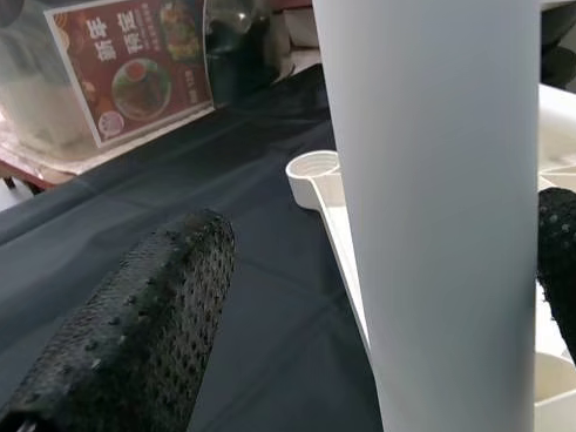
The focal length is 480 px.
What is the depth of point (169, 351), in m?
0.066
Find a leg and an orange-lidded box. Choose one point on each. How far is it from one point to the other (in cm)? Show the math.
Leg: pixel (427, 164), depth ≈ 6.8 cm
Orange-lidded box: pixel (86, 47), depth ≈ 62.2 cm
Difference in the image plane ≈ 39.4 cm
Depth difference = 62.2 - 6.8 = 55.4 cm
Distance = √(difference in the image plane² + depth difference²) = √(39.4² + 55.4²) = 68.0 cm
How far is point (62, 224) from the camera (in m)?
0.501
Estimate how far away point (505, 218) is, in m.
0.071
